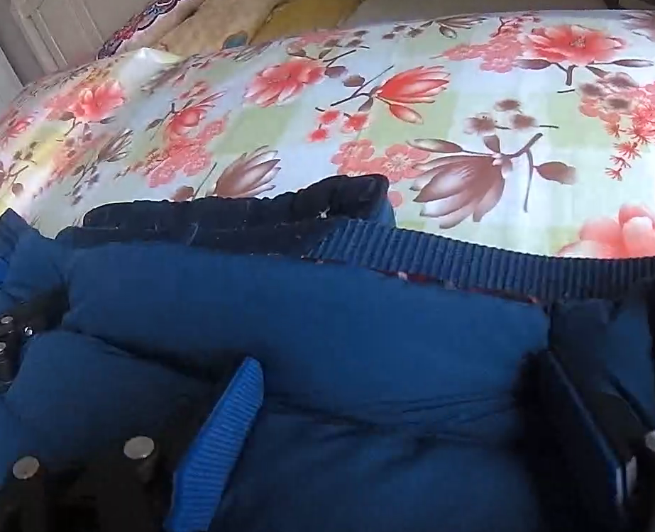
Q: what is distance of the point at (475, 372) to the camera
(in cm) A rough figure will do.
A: The estimated depth of the point at (475, 372) from the camera is 11cm.
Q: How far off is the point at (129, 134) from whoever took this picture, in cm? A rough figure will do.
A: From where the picture was taken, the point at (129, 134) is about 40cm away.
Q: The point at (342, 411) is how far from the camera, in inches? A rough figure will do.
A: The depth of the point at (342, 411) is 5in.
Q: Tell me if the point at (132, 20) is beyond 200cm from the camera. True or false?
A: false
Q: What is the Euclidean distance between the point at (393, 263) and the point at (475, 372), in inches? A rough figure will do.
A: The segment joining the point at (393, 263) and the point at (475, 372) has a length of 2in.
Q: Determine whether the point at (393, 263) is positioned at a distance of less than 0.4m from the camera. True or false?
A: true
